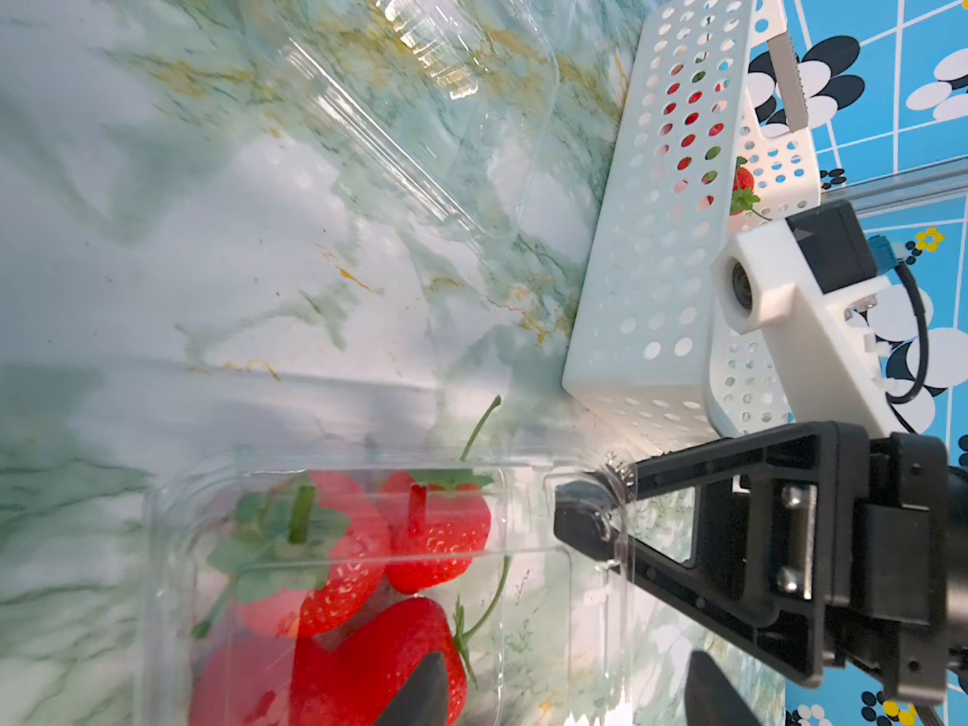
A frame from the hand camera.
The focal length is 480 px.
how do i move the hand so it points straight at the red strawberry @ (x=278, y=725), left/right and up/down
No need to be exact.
Left: 7 cm, down: 3 cm
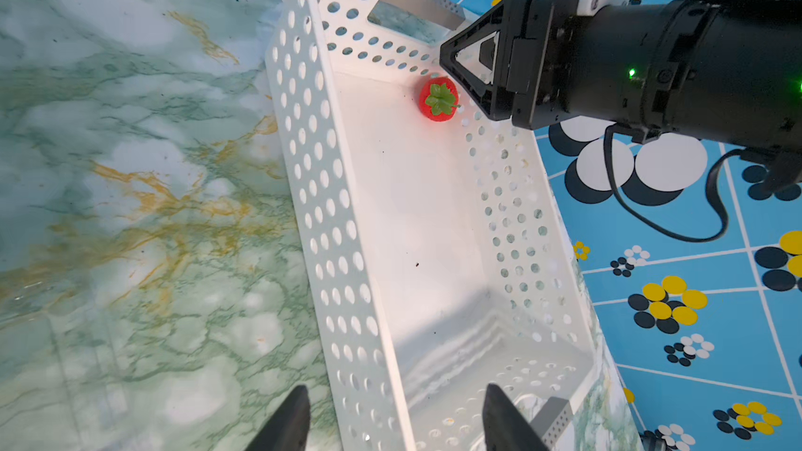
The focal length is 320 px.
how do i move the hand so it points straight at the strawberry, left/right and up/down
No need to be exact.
Right: 4 cm, up: 5 cm
